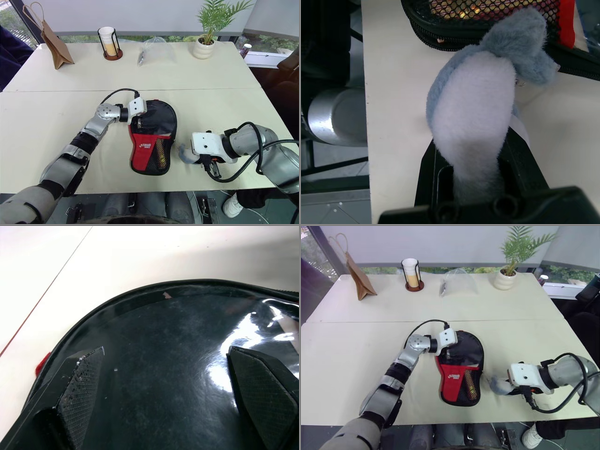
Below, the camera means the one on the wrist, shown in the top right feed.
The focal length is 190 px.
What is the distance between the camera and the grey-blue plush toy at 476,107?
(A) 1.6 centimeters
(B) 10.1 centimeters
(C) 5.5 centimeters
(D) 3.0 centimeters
(C)
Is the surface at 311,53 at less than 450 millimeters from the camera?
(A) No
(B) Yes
(B)
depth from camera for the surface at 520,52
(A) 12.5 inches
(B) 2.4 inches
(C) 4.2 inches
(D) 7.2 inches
(B)
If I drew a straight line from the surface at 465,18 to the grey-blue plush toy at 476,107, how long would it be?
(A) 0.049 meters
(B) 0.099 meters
(B)
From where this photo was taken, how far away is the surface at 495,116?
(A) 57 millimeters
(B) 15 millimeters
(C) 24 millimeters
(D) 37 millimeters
(A)
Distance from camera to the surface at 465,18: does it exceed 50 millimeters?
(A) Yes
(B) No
(A)
